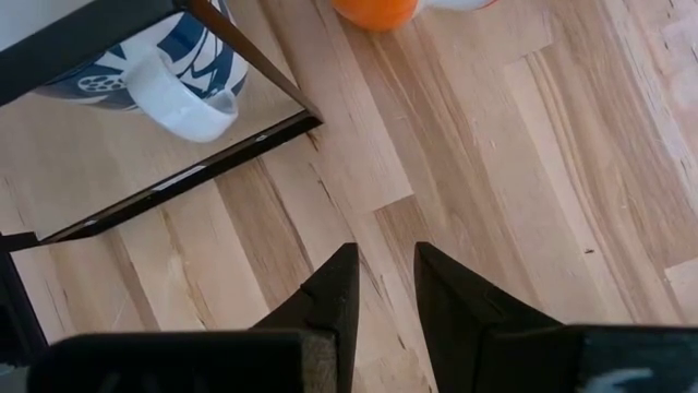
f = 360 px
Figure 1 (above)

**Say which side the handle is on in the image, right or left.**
Left.

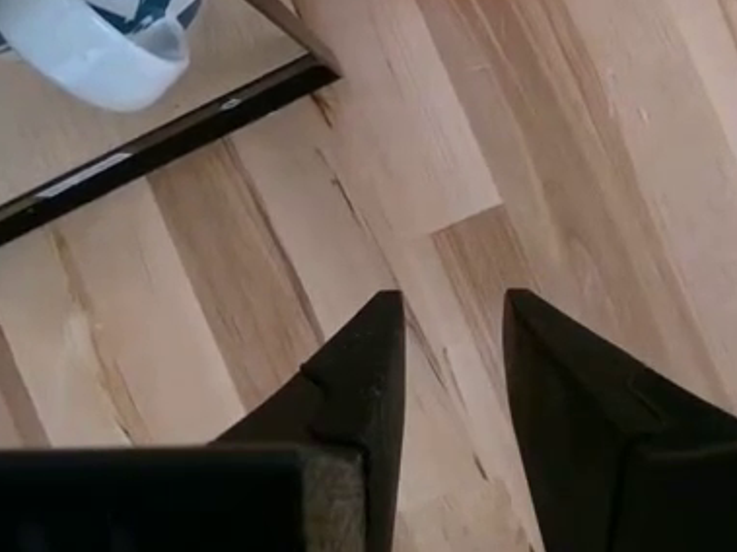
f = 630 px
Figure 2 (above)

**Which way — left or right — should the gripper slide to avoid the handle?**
Right.

